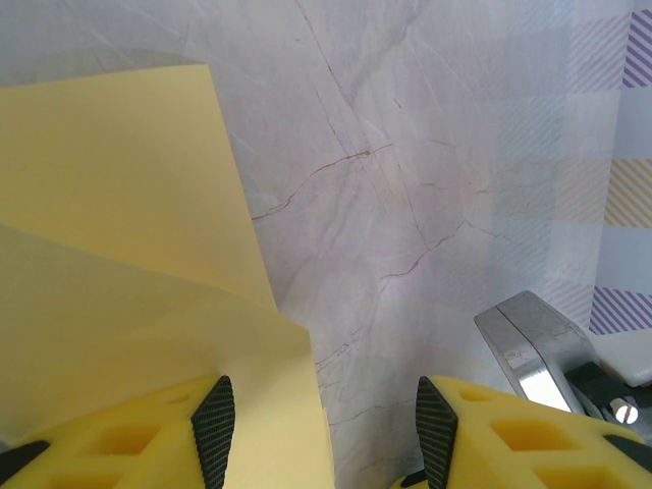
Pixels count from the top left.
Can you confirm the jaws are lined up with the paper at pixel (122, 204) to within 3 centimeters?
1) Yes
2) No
2
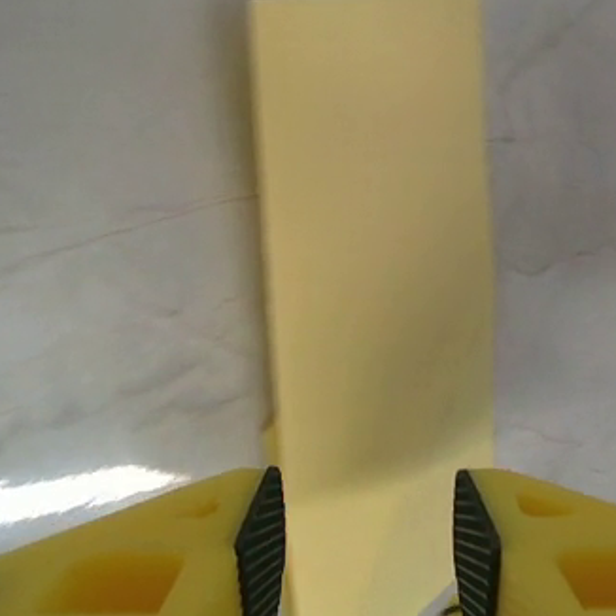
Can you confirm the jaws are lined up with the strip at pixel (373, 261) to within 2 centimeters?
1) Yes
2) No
2
